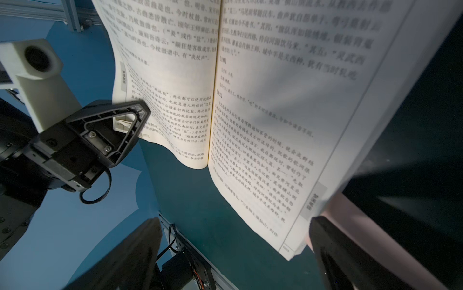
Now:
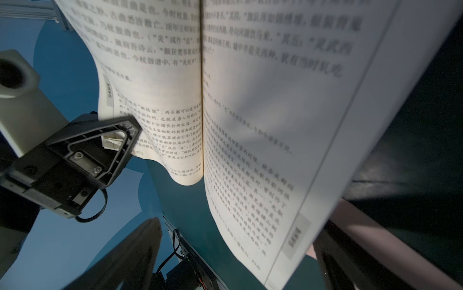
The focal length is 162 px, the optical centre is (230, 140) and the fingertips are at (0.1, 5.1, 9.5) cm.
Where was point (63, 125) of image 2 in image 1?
[79, 108]
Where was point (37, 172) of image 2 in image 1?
[57, 145]
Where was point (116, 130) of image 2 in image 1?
[127, 112]
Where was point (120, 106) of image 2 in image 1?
[132, 92]
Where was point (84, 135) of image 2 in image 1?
[99, 115]
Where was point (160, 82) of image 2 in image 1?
[170, 69]
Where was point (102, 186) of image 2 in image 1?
[110, 165]
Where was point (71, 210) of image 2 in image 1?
[83, 183]
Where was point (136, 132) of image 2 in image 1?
[145, 115]
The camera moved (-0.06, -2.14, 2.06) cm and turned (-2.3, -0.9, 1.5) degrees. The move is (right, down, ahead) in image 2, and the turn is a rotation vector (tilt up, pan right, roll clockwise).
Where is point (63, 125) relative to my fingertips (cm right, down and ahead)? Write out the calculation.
In image 1: (79, 108)
Lens distortion: small
Corrected for the turn = (79, 108) rotated by (2.3, 0.9, -1.5) degrees = (82, 106)
Shift in x = 82 - 63 = 19 px
Pixels from centre = 82 - 230 = -148 px
Depth = (focal length × move right - pixels from centre × move ahead) / shift = (162 × (-0.06) - (-148) × 2.06) / 19 = (-9.72 - (-304.88)) / 19 = 295.16 / 19 = 15.5 cm
Right of the camera = (x - centre x) × depth / focal length = (63 - 230) × 15.5 / 162 = -16.0 cm
Down from the camera = (y - centre y) × depth / focal length = (125 - 140) × 15.5 / 162 = -1.4 cm
Offset = (right, down, depth) - fingertips = (-16.0, -1.4, 15.5) - (0.1, 5.1, 9.5) = (-16.1, -6.5, 6.0) cm
Between the fingers? no
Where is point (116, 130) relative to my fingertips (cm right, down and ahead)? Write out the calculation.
In image 1: (127, 112)
Lens distortion: small, but non-square pixels can throw off triangulation
Depth by eye ≈ 15.1 cm
Right of the camera = (x - centre x) × depth / focal length = (116 - 230) × 15.1 / 162 = -10.6 cm
Down from the camera = (y - centre y) × depth / focal length = (130 - 140) × 15.1 / 162 = -0.9 cm
Offset = (right, down, depth) - fingertips = (-10.6, -0.9, 15.1) - (0.1, 5.1, 9.5) = (-10.7, -6.0, 5.6) cm
Between the fingers? no
